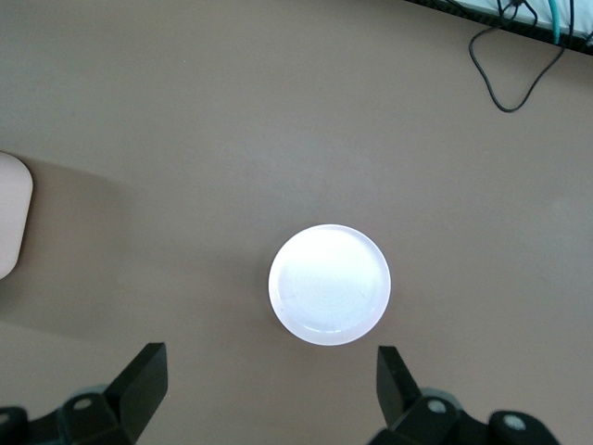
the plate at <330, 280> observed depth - 21.7 inches
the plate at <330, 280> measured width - 7.2 inches
